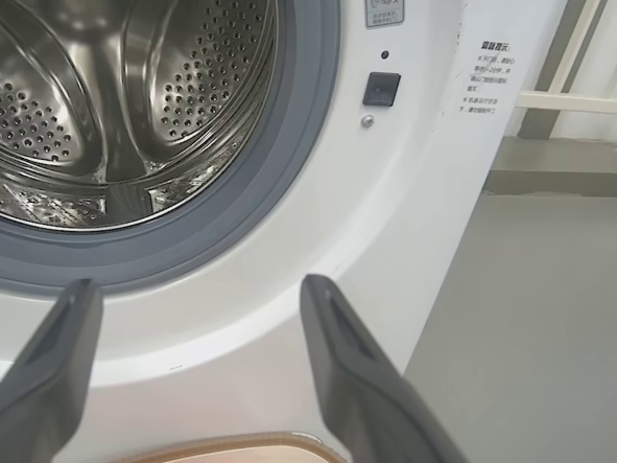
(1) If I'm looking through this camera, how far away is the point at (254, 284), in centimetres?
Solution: Close to 41.8 cm.
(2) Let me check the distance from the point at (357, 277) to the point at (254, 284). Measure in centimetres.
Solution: About 8.1 cm apart.
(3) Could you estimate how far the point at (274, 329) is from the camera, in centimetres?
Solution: About 42.3 cm.
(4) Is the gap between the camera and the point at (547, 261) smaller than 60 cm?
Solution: no
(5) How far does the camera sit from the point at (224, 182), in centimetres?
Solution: Around 39.2 cm.
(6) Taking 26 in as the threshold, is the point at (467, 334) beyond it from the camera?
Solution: yes
